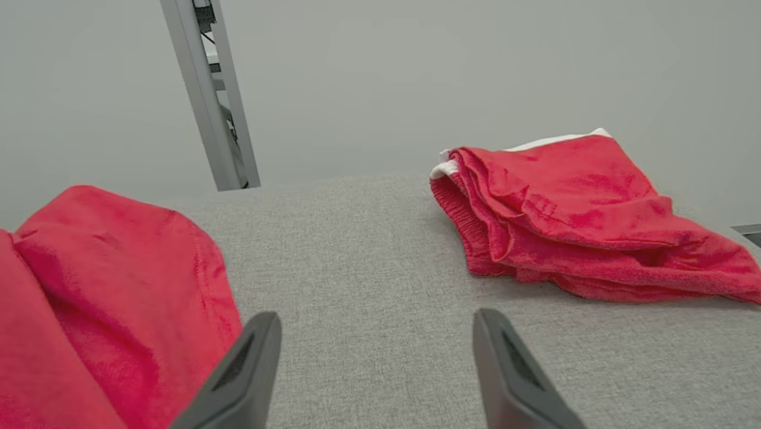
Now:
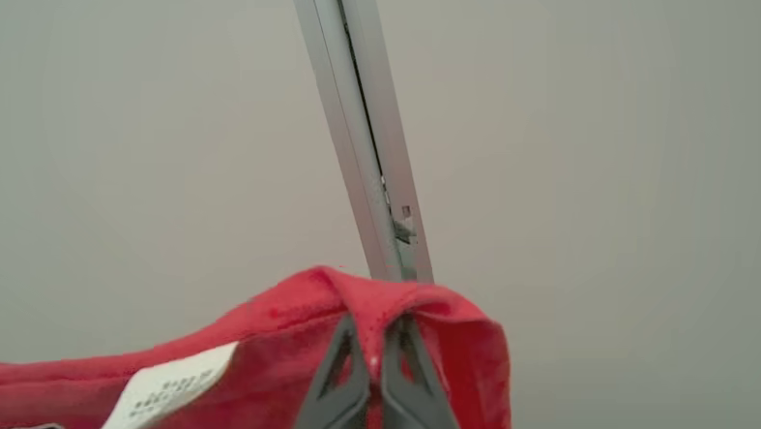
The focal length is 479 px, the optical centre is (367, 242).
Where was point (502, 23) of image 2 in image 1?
out of view
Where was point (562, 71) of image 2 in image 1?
out of view
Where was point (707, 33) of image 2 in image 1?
out of view
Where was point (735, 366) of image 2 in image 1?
[460, 97]
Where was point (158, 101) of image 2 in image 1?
out of view
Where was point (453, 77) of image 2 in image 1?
out of view
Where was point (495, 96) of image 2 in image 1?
out of view
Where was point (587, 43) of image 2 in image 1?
out of view
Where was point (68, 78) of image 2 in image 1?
out of view
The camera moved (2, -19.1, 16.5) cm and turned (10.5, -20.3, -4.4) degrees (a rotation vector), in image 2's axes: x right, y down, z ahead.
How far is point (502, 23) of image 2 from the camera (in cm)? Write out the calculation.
Match in image 1: out of view, so can't triangulate
Depth by eye ≈ 41.5 cm
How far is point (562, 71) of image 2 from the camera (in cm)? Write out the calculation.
Match in image 1: out of view, so can't triangulate
Depth by eye ≈ 41.5 cm
